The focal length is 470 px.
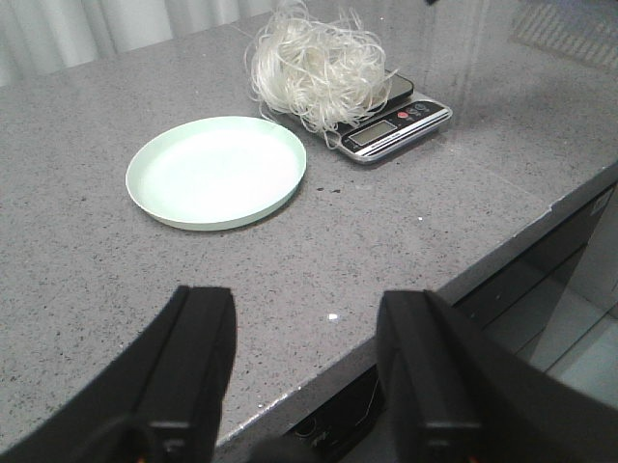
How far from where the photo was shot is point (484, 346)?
0.280 ft

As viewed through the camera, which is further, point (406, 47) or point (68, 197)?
point (406, 47)

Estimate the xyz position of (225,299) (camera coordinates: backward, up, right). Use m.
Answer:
(-0.106, -0.020, -0.019)

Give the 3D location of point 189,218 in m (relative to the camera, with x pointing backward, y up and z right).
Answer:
(-0.443, -0.008, -0.112)

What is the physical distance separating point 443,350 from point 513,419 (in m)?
0.024

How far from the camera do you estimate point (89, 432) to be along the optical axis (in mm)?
68

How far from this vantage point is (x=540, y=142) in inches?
20.84

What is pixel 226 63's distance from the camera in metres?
0.721

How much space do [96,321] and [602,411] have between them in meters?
0.371

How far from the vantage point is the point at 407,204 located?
18.03 inches

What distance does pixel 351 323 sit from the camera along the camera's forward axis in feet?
1.178

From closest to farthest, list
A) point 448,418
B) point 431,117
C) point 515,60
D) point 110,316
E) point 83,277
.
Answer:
point 448,418 < point 110,316 < point 83,277 < point 431,117 < point 515,60

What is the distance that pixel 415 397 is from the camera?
8.2 cm

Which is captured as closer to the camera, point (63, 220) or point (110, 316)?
point (110, 316)

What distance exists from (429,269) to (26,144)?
0.487 metres

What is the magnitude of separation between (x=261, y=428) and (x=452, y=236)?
8.95 inches

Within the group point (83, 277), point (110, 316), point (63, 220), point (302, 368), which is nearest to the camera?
point (302, 368)

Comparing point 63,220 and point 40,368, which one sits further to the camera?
point 63,220

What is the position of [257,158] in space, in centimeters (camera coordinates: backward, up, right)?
(-51.7, 5.6, -5.7)

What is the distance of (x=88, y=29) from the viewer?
2.406 ft

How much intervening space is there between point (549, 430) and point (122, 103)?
2.169 ft

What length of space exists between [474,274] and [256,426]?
0.220m

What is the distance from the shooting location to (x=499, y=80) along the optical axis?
2.109 feet
